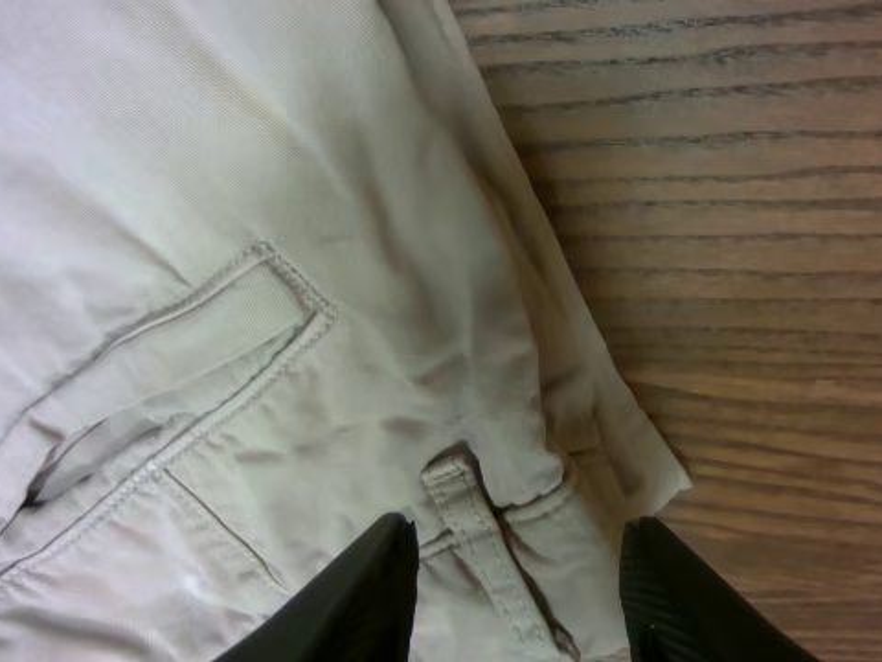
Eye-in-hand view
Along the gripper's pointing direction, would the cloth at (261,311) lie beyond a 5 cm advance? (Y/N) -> Y
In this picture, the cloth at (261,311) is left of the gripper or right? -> Left
